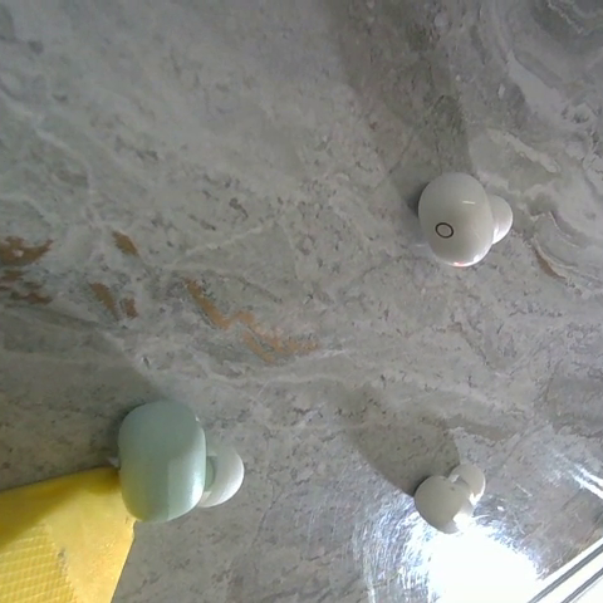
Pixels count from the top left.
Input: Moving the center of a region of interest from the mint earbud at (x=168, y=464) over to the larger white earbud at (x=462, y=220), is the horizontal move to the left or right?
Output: Right.
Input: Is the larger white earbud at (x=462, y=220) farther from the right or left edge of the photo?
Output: Left.
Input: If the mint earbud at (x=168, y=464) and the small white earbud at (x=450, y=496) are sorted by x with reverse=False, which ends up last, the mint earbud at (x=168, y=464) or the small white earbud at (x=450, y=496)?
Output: The small white earbud.
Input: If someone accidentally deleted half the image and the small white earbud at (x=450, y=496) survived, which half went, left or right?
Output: Left.
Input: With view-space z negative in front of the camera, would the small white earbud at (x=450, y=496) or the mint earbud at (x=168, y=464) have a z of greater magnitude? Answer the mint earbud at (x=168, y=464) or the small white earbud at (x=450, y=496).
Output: The small white earbud.
